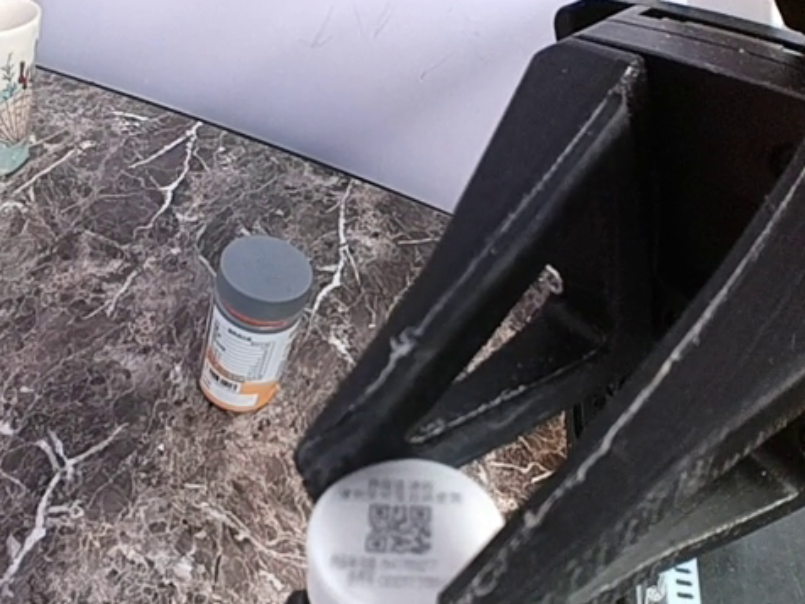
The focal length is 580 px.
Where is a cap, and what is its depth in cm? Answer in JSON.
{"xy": [264, 276], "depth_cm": 30.1}
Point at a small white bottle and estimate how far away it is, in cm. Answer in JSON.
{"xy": [396, 528], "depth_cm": 7.1}
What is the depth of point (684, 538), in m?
0.07
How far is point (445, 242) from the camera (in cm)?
8.0
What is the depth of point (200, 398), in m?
0.36
